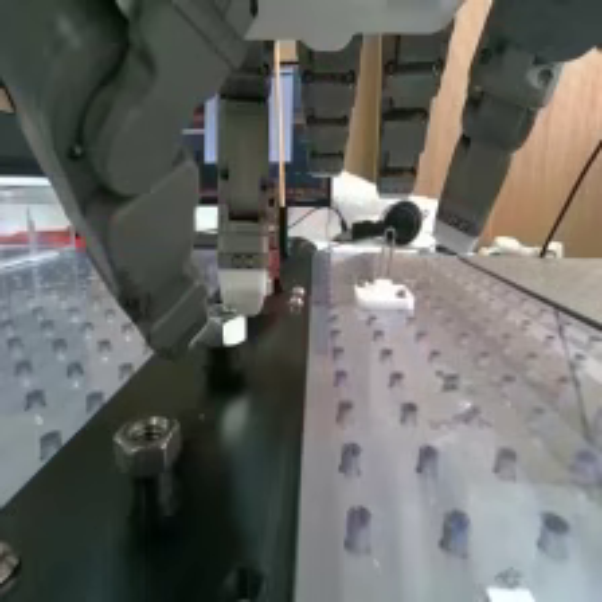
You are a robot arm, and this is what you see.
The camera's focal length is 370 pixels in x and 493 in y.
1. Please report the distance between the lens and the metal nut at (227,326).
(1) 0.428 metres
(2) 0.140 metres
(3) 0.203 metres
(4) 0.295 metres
2
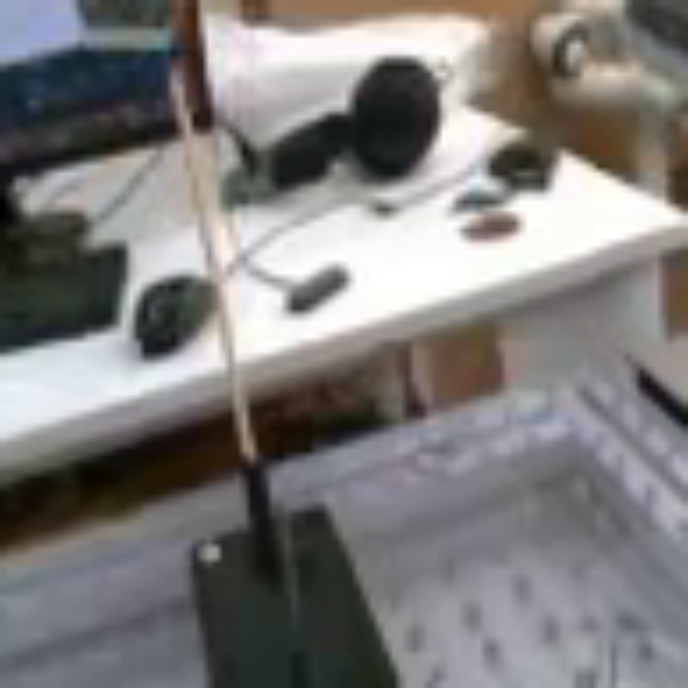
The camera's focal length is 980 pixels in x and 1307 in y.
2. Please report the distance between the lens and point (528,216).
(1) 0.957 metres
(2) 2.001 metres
1
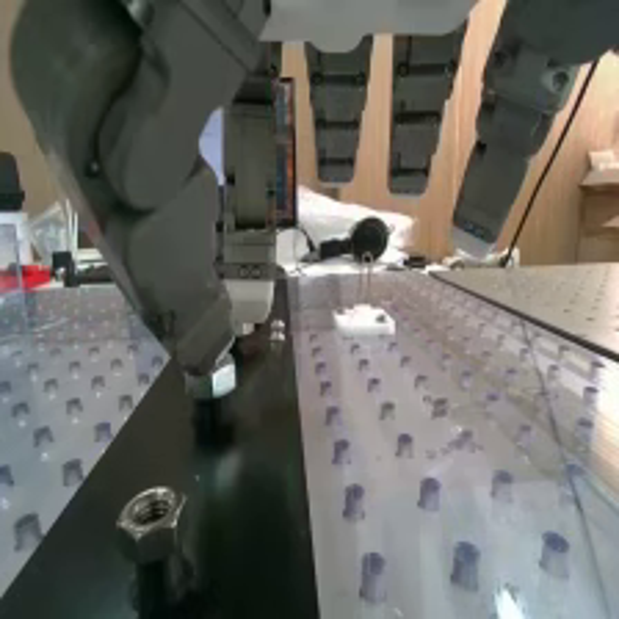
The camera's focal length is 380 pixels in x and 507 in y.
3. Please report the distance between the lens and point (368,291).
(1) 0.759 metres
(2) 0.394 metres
2
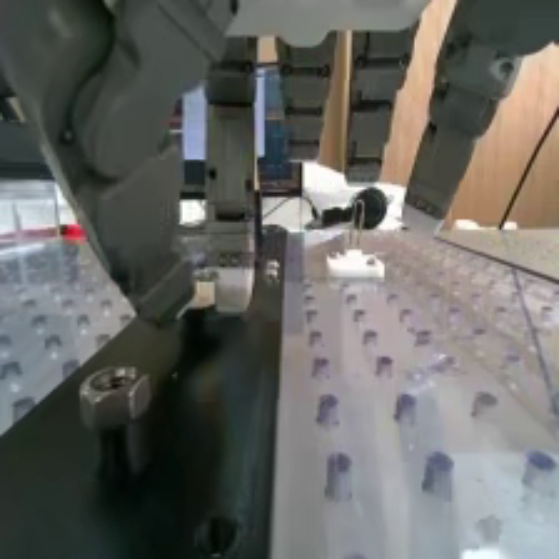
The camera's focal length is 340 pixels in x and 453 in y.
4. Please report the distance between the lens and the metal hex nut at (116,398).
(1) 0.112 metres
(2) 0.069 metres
2
